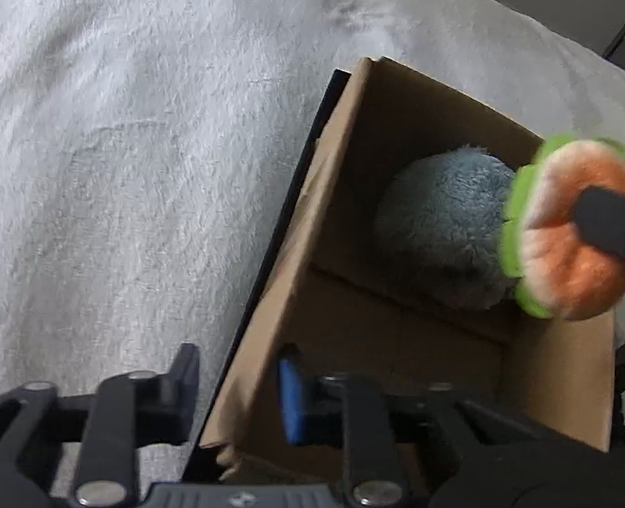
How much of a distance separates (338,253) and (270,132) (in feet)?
0.33

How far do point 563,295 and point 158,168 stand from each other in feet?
0.72

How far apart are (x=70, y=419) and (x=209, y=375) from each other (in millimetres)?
125

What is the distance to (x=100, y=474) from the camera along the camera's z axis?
0.06 meters

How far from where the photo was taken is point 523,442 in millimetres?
73

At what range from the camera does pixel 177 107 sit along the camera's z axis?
28.8 cm

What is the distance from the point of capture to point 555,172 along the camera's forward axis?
0.13 meters

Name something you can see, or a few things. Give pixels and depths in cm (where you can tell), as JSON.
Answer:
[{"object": "grey plush", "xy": [443, 232], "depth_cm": 19.9}, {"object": "cardboard box", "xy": [278, 277]}]

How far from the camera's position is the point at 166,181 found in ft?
0.84

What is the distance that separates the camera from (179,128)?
0.917ft

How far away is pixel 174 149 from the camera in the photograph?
0.884ft

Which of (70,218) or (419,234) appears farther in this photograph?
(70,218)

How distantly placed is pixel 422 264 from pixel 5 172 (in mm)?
237

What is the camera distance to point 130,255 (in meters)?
0.23

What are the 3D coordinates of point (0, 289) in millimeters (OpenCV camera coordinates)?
(-156, 19, 200)

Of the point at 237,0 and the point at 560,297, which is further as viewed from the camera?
the point at 237,0

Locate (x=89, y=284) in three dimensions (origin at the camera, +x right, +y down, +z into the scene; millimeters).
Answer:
(-110, 16, 216)

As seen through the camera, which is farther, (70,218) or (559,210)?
(70,218)
